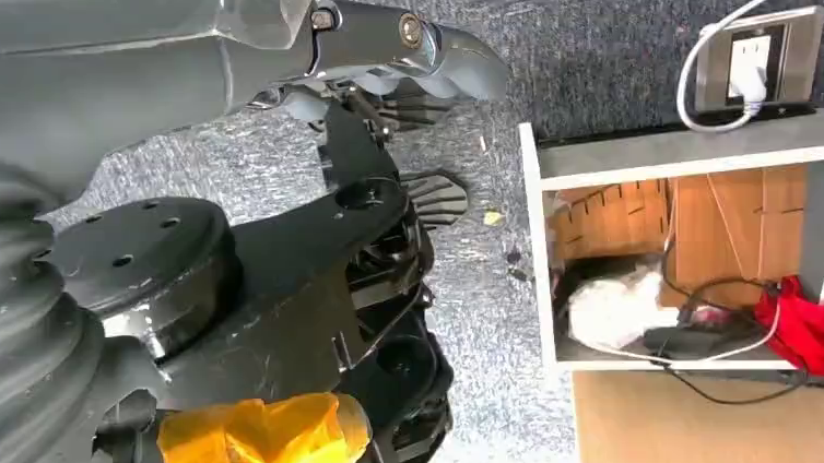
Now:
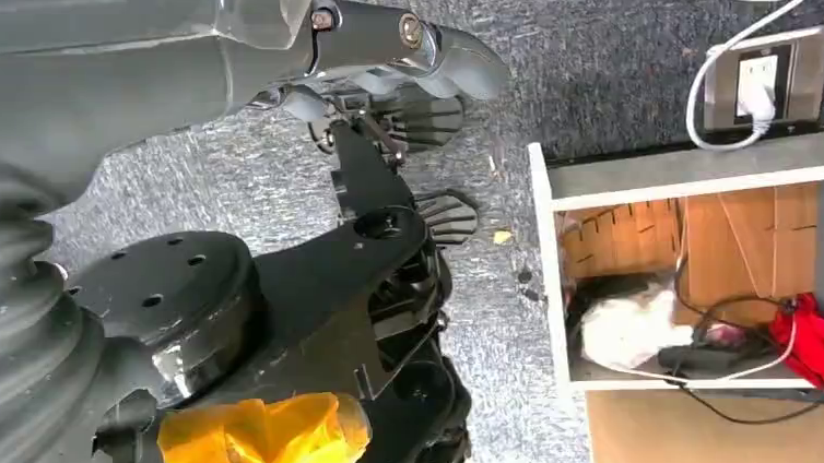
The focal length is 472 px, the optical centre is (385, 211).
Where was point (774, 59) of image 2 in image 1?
[767, 39]
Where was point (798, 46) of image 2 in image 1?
[791, 26]
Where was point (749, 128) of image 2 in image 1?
[740, 109]
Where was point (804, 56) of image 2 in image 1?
[797, 36]
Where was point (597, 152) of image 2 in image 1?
[587, 132]
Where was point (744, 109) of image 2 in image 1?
[736, 90]
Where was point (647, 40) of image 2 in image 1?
[640, 19]
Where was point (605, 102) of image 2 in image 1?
[597, 81]
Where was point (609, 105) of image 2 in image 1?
[600, 85]
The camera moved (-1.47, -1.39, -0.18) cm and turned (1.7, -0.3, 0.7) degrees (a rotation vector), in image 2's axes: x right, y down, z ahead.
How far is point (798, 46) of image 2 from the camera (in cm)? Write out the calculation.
Same point in image 1: (791, 26)
Lens distortion: small
With the camera's turn undone = (791, 26) rotated by (-1.7, 0.3, -0.7) degrees = (789, 36)
Shift in y = 36 − 46 = -10 px
Pixels from centre = 36 − 211 = -175 px
Depth = (focal length × move down − pixels from centre × move ahead) ÷ shift = (472 × (-1.39) − (-175) × (-0.18)) ÷ (-10) = (-656.08 − 31.5) ÷ (-10) = -687.58 ÷ (-10) = 68.8 cm
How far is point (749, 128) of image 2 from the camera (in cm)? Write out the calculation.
Same point in image 1: (740, 109)
Lens distortion: small
With the camera's turn undone = (740, 109) rotated by (-1.7, 0.3, -0.7) degrees = (741, 119)
Shift in y = 119 − 128 = -9 px, too small to triangulate
Depth by eye ≈ 75.2 cm
